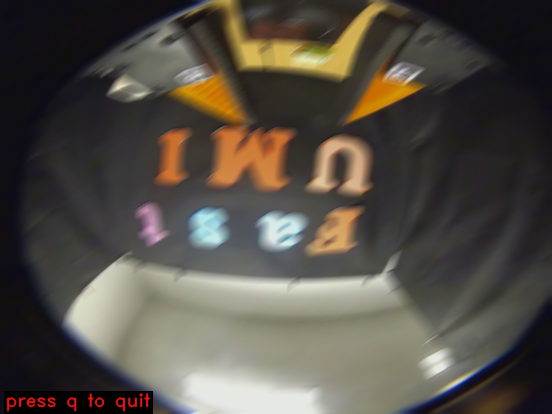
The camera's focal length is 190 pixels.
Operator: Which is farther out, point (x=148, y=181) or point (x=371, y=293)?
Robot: Point (x=371, y=293)
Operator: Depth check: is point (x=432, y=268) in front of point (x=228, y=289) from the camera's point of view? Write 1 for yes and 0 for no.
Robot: 1
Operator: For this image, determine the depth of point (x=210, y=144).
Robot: 70.1 cm
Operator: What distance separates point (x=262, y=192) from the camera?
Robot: 79.7 cm
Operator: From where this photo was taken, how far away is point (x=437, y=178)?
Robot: 59.5 cm
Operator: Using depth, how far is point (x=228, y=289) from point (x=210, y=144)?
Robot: 178.5 cm
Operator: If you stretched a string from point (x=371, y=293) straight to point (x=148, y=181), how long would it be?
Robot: 260.5 cm
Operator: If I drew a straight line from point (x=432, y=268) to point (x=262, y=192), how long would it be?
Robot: 96.3 cm
